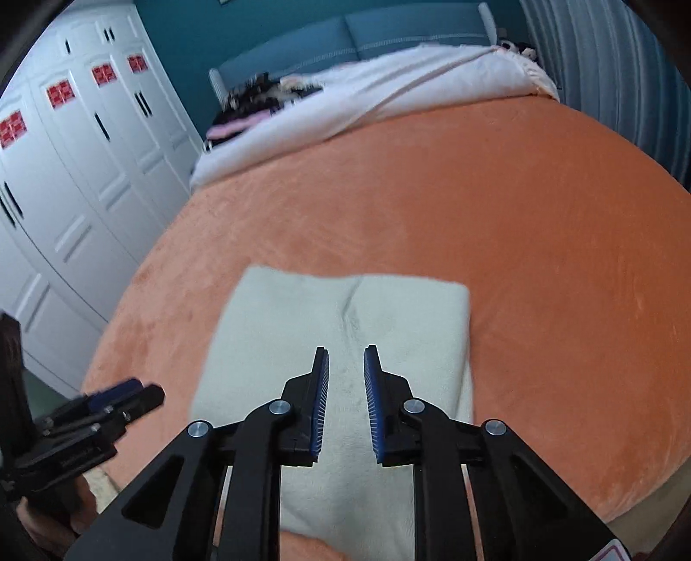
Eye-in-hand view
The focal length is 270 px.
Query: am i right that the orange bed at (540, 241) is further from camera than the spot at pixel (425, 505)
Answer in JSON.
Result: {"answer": true}
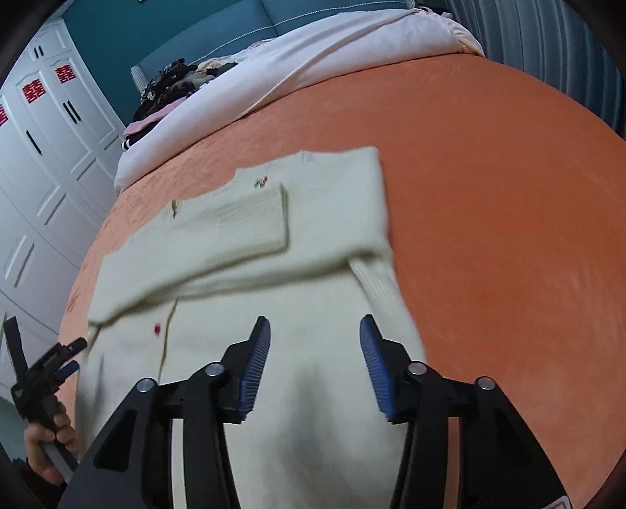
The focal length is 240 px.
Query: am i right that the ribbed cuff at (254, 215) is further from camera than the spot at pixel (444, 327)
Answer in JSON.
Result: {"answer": true}
